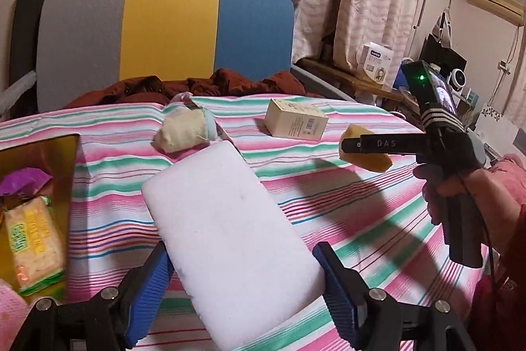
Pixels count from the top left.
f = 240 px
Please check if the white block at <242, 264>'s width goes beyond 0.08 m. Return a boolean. False
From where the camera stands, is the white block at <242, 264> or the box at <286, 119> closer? The white block.
